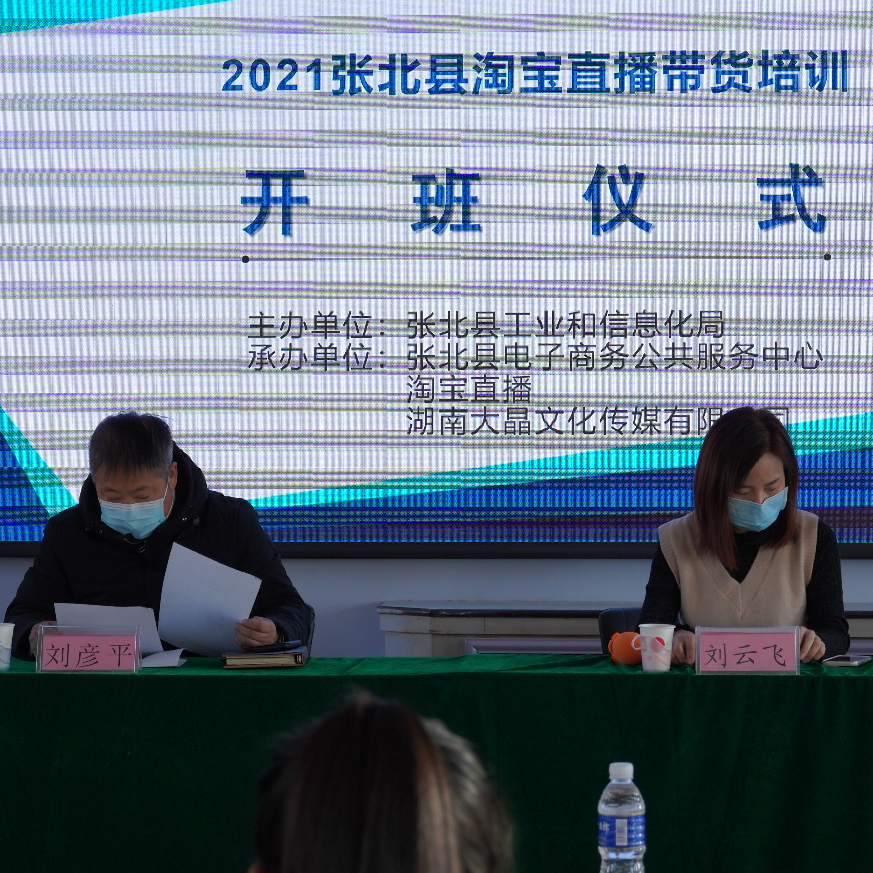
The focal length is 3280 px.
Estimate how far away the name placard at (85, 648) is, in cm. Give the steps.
Opposite edges: (33, 650), (138, 650)
True span ~ 20.5 cm
Apparent span = 138 - 33 = 105 px
Depth = focal length * true span / apparent span = 3280 * 20.5 / 105 = 640.4 cm
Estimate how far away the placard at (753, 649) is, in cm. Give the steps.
Opposite edges: (695, 649), (799, 649)
True span ~ 20.1 cm
Apparent span = 799 - 695 = 104 px
Depth = focal length * true span / apparent span = 3280 * 20.1 / 104 = 633.9 cm
